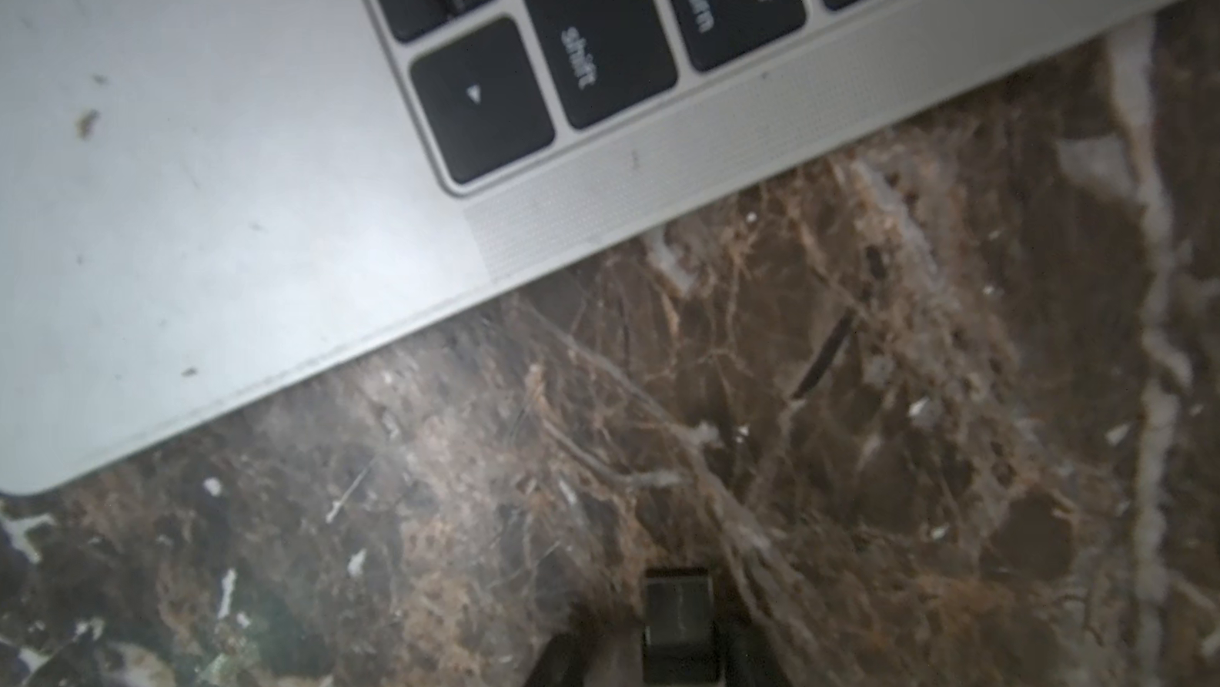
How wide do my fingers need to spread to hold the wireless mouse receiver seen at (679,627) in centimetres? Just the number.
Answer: 1.3
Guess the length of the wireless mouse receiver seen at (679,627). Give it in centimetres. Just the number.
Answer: 2.0
